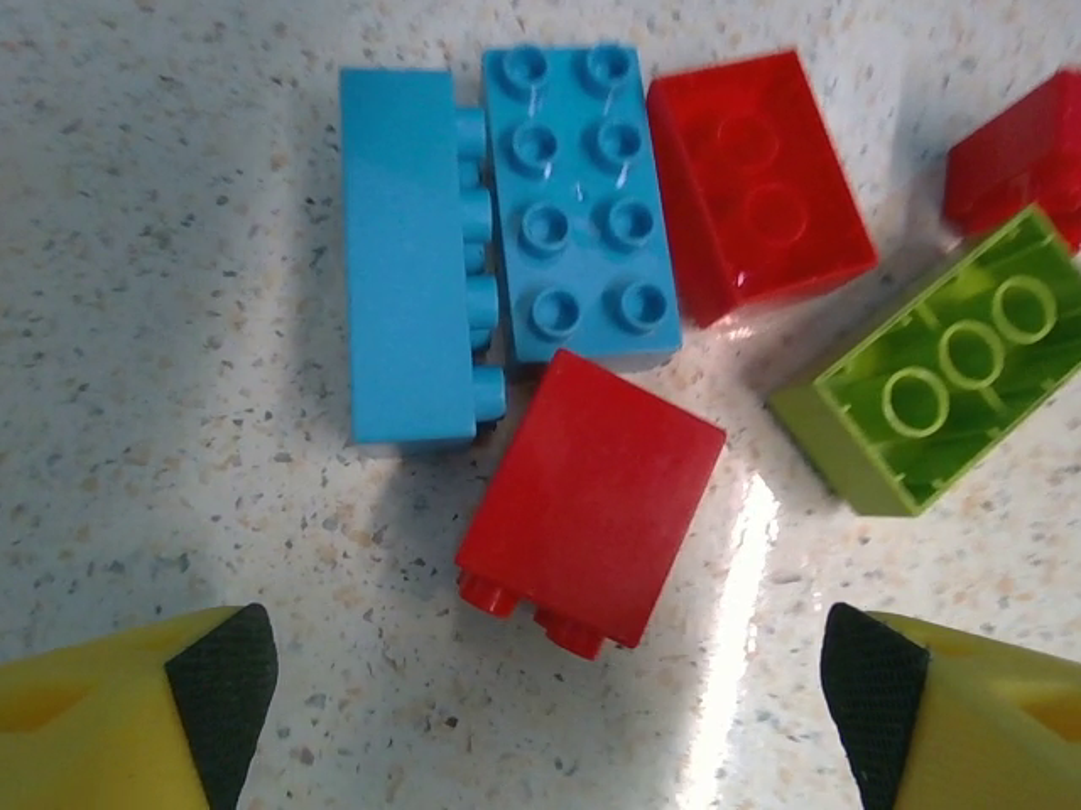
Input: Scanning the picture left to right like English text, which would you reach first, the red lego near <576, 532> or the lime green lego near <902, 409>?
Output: The red lego
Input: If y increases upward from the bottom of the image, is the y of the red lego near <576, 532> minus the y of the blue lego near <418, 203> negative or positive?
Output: Negative
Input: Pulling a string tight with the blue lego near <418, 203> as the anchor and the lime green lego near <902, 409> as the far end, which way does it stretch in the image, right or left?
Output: Right
